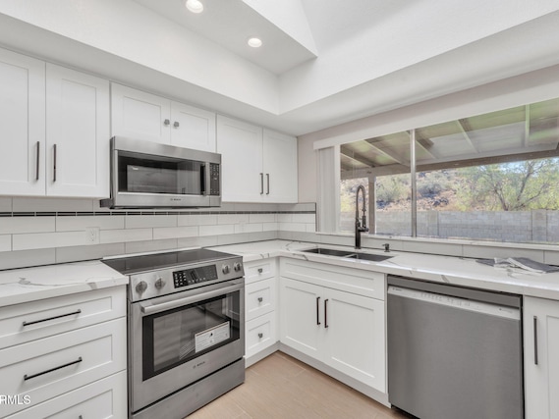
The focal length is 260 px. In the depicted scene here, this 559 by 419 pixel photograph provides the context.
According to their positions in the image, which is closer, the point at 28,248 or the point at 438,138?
the point at 28,248

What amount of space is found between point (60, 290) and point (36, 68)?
123 centimetres

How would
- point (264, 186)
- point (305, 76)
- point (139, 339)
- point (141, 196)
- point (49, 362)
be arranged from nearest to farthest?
1. point (49, 362)
2. point (139, 339)
3. point (141, 196)
4. point (305, 76)
5. point (264, 186)

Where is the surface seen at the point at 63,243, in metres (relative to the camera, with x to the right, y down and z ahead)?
(-1.48, 0.24, 1.76)

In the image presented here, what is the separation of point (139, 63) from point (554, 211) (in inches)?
108

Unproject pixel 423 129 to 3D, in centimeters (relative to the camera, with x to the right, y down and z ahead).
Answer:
(122, -68, 226)

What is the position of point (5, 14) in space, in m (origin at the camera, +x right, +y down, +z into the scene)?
(-1.22, -0.87, 1.14)

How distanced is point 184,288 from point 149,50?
4.89ft

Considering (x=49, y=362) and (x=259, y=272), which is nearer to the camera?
(x=49, y=362)

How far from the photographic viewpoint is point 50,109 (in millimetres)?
1475

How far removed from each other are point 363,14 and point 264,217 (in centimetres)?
213

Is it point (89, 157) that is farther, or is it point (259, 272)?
point (259, 272)

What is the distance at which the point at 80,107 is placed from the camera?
1.58 meters

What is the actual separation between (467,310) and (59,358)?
212cm

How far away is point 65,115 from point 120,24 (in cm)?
62

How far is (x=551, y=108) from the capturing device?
1744mm

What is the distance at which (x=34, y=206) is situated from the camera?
5.48 ft

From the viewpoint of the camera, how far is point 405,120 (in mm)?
2275

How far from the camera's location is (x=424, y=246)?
220 cm

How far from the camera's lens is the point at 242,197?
251cm

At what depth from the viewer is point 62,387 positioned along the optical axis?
1270 mm

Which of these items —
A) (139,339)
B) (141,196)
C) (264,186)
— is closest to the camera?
(139,339)

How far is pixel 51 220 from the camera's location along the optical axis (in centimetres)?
173
